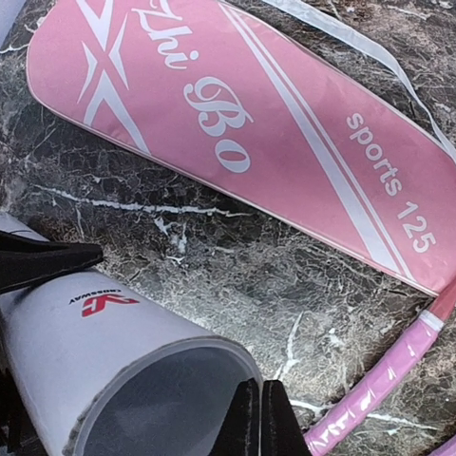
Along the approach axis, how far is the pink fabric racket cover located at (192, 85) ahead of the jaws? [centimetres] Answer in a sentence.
The axial distance from the jaws to the pink fabric racket cover located at (192, 85) is 26.2 centimetres.

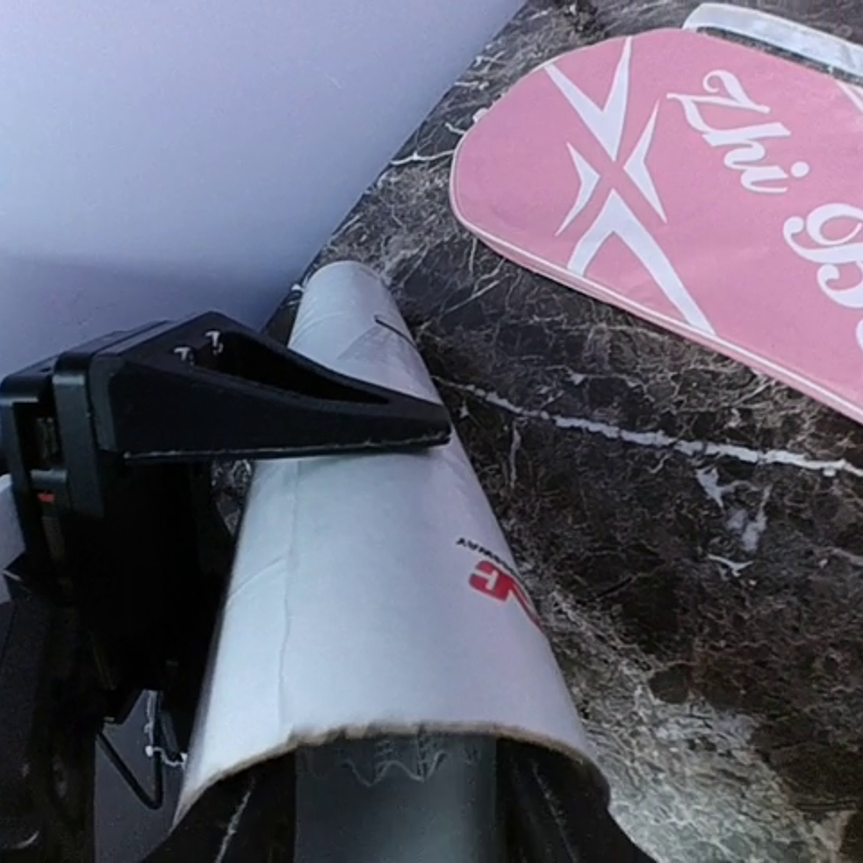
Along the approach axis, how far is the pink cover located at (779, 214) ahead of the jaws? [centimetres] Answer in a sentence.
The axial distance from the jaws to the pink cover located at (779, 214) is 21.0 centimetres.

